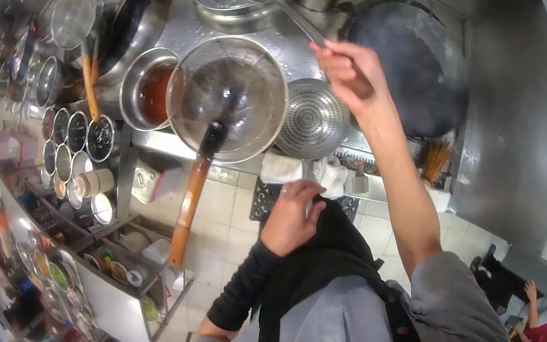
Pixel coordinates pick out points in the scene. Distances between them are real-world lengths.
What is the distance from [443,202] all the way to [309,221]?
0.664 meters

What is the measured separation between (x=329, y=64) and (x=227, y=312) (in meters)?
0.446

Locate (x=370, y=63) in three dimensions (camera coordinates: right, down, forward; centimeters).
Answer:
(13.0, -14.7, 25.8)

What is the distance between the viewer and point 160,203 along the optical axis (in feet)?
5.095

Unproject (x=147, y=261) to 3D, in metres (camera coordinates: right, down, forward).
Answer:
(-0.844, 0.599, 1.221)

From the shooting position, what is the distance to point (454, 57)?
50.9 cm

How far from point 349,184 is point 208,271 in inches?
58.53

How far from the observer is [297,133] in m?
0.693

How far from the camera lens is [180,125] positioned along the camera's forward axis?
527 millimetres

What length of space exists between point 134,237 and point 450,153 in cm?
195.6

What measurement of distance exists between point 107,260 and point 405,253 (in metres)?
1.587

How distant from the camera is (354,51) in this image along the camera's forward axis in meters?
0.267

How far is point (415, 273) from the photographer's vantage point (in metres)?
0.273

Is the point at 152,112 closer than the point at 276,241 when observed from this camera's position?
No

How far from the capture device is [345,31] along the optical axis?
542mm

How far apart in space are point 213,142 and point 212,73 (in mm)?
170

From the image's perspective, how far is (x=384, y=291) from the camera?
0.854 ft

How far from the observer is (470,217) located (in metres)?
0.632

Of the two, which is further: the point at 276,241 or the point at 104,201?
the point at 104,201

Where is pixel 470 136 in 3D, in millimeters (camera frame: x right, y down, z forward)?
(796, -135, 637)
